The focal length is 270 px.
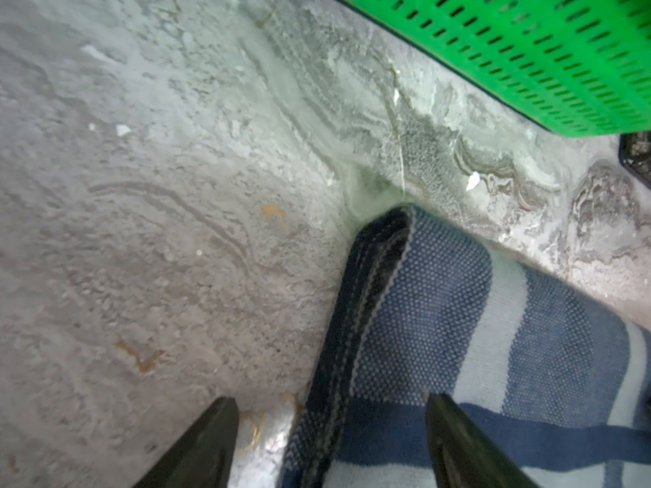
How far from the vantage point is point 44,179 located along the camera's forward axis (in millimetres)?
78

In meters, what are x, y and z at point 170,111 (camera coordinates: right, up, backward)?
(-0.050, 0.040, -0.090)

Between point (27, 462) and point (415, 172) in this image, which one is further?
point (415, 172)

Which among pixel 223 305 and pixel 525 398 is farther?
pixel 525 398

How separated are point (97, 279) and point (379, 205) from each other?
0.337 feet

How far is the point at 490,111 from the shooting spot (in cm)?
15.2

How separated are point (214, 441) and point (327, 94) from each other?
0.117 m

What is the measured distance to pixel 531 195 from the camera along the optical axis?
0.166m

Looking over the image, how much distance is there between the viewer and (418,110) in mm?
131

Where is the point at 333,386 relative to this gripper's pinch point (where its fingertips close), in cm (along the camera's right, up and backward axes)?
(0.0, 0.2, -0.7)

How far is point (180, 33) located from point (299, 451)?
5.61 inches

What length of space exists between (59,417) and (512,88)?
0.695ft

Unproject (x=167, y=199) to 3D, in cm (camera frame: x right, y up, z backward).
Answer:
(-5.1, 1.3, -9.0)

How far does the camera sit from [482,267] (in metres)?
0.108

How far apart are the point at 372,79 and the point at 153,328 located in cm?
12.4

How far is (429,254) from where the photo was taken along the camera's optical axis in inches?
3.81

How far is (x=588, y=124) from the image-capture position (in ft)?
0.476

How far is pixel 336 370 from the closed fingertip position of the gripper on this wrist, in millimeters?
11

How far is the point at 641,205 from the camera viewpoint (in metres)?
0.229

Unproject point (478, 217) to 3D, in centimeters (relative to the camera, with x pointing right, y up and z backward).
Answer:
(8.3, 1.3, -14.7)

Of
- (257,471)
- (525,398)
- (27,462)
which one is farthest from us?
(525,398)

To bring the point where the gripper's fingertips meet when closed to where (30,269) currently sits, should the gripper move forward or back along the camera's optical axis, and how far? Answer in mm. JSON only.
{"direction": "back", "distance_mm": 18}

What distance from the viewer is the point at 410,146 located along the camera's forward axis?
5.06 inches

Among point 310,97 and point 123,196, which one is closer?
point 123,196

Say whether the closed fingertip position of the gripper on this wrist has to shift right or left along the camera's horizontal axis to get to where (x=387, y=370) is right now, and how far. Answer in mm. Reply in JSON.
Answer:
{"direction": "right", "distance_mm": 19}

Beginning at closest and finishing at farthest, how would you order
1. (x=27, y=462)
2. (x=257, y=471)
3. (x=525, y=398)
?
(x=27, y=462) → (x=257, y=471) → (x=525, y=398)
